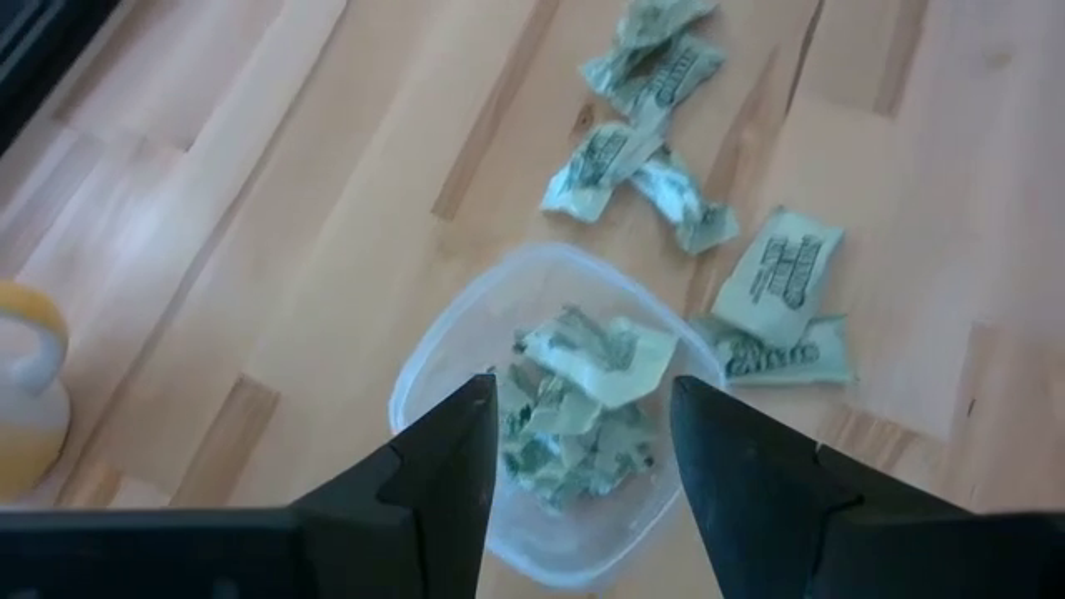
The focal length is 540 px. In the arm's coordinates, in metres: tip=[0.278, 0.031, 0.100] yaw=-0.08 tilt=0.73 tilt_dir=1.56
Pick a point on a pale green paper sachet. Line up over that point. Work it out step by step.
Pale green paper sachet: at (616, 148)
Spot straight below the gripper: (584, 434)
Error right in the image ~ 0.017 m
Error up in the image ~ 0.120 m
Image right, in the arm's axes = (cos(yaw), sin(yaw)) = (cos(-0.08), sin(-0.08)) = (0.997, -0.080)
Image up, in the arm's axes = (-sin(yaw), cos(yaw)) = (0.080, 0.997)
Move = error right * image right + error up * image up = 0.017 * (0.997, -0.080) + 0.120 * (0.080, 0.997) = (0.027, 0.118) m
Target = tip + move = (0.278, 0.031) + (0.027, 0.118) = (0.305, 0.149) m
Distance to move = sqrt(0.027**2 + 0.118**2) = 0.121 m
Lined up already (within 0.02 m)? 0.121 >= 0.02, so no
